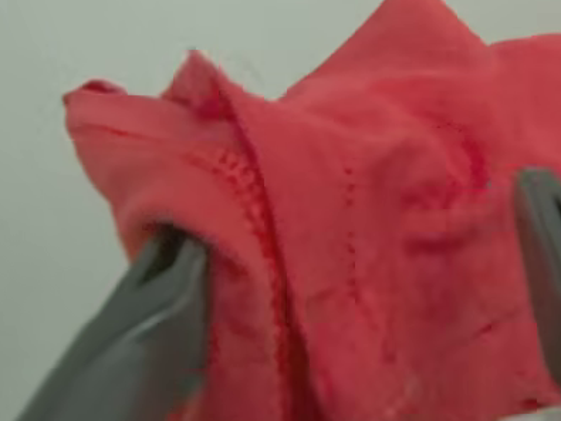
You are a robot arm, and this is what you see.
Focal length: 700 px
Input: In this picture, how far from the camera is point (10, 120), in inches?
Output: 22.3 in, roughly.
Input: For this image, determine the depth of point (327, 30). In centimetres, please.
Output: Roughly 70.5 cm from the viewpoint.
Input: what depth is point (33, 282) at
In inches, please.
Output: 25.4 in from the camera.
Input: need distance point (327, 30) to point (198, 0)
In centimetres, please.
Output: I get 15.4 cm.
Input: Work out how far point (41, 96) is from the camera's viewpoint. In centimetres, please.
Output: Roughly 57.1 cm.
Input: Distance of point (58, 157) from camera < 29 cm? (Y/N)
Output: N
